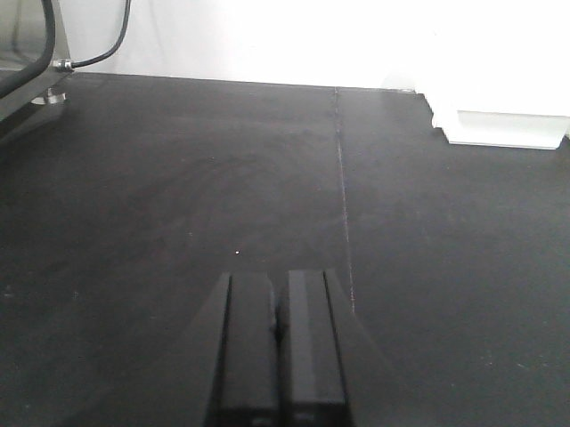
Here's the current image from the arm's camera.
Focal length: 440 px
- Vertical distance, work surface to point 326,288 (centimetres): 16.4
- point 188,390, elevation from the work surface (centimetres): 17.4
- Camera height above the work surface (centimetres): 23.7
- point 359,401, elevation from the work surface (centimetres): 17.4
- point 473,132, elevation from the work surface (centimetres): 2.1
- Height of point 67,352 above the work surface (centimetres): 0.0
